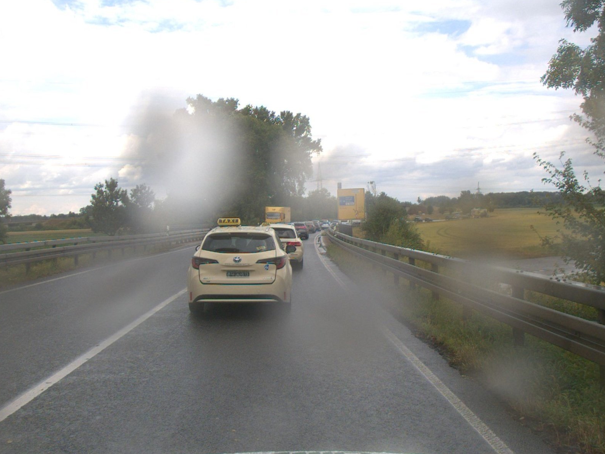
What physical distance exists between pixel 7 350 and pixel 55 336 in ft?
2.99

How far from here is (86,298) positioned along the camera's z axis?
1236cm

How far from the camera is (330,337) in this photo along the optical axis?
8.38 m

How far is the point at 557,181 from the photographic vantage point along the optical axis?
27.4 ft

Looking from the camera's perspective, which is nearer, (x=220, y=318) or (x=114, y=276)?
(x=220, y=318)

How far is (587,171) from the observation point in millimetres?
9539

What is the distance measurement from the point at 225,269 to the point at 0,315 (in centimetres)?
384

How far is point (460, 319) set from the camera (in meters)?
9.27

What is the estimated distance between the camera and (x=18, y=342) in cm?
780

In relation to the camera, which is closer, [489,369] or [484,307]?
[489,369]

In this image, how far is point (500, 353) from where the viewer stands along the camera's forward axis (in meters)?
6.71

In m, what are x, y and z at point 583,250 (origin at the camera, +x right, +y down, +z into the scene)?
(3.92, 0.31, 8.71)

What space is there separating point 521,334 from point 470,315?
1934 millimetres

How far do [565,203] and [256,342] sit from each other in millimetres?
4615

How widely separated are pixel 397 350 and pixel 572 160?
10.4 ft

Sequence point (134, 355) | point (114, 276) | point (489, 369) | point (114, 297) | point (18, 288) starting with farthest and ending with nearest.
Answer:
1. point (114, 276)
2. point (18, 288)
3. point (114, 297)
4. point (134, 355)
5. point (489, 369)

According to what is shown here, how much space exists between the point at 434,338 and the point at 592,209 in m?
2.63

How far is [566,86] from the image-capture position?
44.9 feet

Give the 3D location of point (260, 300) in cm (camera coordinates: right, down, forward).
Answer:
(-65, 109, 963)

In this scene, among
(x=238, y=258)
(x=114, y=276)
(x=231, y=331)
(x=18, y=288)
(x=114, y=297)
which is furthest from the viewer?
(x=114, y=276)

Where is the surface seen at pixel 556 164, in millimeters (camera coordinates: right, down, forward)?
(3716, -879, 9124)

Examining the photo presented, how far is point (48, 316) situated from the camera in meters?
10.1

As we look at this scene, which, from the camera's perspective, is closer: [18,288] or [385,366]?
[385,366]
